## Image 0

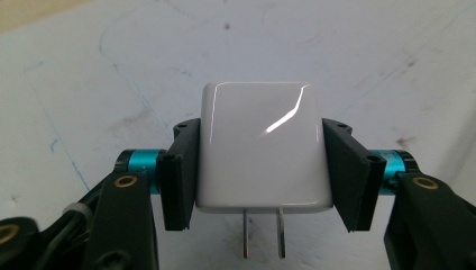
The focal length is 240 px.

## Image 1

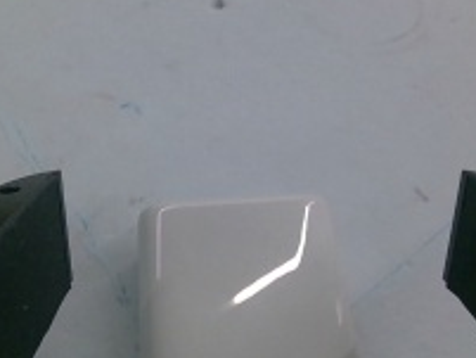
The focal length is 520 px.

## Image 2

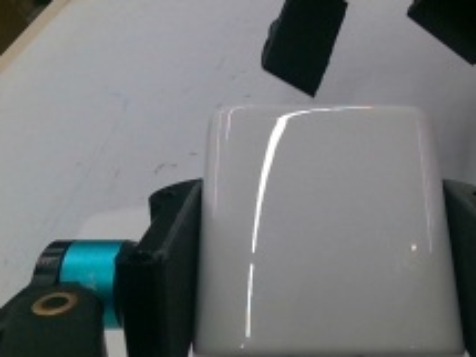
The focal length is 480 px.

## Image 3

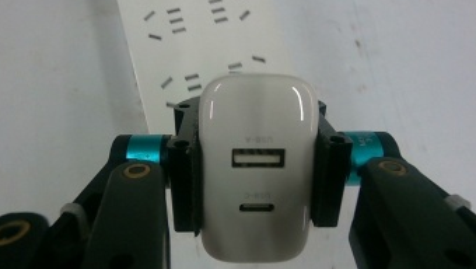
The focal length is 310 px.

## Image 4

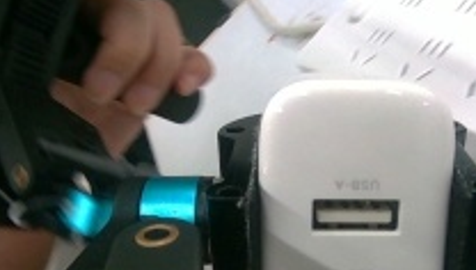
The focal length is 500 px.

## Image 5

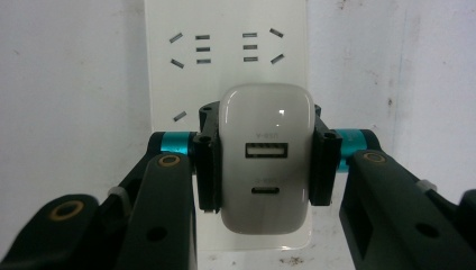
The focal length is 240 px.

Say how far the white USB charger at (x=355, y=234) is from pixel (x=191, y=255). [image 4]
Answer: 33 millimeters.
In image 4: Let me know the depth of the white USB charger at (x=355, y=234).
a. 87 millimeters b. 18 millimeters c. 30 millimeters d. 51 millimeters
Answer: a
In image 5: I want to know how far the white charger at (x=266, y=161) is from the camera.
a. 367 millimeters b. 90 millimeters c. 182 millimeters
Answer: b
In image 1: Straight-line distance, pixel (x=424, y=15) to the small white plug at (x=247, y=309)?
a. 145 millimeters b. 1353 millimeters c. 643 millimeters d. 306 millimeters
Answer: a
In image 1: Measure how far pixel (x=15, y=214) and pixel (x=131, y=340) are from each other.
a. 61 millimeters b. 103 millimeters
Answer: a
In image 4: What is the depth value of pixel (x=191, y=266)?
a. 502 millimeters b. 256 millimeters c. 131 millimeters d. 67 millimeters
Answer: d
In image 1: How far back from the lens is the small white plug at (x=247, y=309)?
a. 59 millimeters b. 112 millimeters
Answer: b
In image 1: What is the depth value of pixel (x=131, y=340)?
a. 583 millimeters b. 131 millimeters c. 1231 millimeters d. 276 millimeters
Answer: b
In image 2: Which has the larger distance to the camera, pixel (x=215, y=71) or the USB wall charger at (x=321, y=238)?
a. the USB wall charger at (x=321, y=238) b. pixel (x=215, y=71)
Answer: b
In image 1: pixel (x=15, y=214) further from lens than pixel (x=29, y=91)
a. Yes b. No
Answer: b
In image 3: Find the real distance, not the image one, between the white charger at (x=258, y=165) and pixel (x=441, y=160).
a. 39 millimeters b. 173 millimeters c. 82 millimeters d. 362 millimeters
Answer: b
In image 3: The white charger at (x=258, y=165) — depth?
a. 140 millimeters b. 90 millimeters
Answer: b
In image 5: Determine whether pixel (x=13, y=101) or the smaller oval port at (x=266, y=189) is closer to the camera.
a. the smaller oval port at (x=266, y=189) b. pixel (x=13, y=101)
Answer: a
